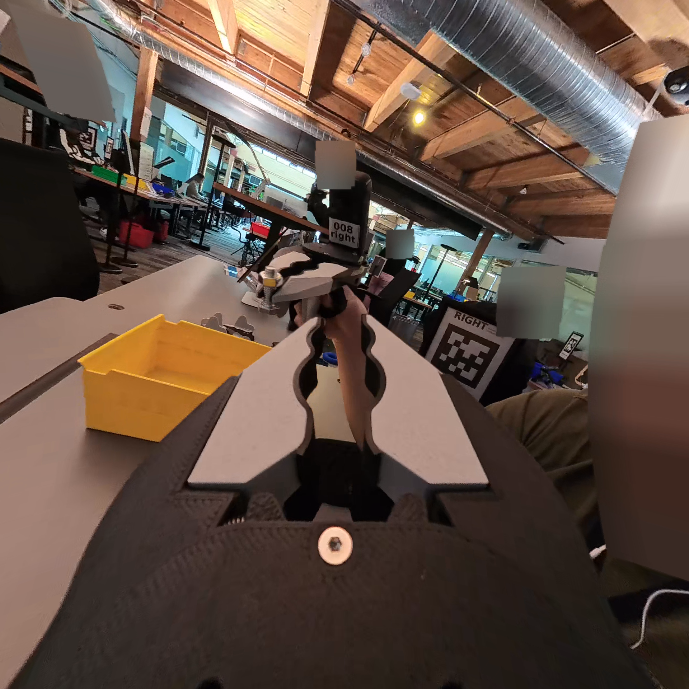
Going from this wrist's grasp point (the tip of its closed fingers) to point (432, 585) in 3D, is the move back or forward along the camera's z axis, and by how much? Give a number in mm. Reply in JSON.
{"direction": "back", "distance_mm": 107}

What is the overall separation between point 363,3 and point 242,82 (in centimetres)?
374.7

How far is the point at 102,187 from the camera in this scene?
348.3 cm

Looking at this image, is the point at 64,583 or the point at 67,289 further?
the point at 67,289

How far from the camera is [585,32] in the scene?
7.995 ft

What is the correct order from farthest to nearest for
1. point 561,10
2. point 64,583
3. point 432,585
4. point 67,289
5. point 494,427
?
point 561,10 → point 67,289 → point 64,583 → point 494,427 → point 432,585

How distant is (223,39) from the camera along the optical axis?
4134 millimetres

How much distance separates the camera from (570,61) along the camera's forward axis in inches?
77.49

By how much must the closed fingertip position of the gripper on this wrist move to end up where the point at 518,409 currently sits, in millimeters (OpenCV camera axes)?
(254, 109, 269)

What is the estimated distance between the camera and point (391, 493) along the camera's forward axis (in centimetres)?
7.2

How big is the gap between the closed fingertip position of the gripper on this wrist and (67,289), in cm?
110.0

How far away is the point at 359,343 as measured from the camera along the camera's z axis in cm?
38.5

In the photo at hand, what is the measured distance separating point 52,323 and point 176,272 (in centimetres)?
79.2

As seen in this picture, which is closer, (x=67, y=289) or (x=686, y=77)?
(x=67, y=289)

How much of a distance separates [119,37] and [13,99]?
498.9 cm

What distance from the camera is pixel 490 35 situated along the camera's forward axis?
1.887 meters

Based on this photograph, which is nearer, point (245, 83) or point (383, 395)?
point (383, 395)

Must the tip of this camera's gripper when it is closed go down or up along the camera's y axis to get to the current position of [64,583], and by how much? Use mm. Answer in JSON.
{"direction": "down", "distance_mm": 211}

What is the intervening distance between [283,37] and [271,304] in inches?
236.01

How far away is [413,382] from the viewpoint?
92 millimetres

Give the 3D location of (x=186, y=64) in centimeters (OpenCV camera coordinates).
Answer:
(-244.6, -434.4, 448.4)

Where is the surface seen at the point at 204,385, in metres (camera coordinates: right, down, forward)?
(-0.269, 0.079, 0.553)

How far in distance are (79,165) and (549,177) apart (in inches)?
241.06

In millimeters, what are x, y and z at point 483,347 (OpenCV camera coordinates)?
(403, 8, 835)

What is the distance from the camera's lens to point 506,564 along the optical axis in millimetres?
48

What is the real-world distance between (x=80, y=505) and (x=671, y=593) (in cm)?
56.0

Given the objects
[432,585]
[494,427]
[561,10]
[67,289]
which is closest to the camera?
[432,585]
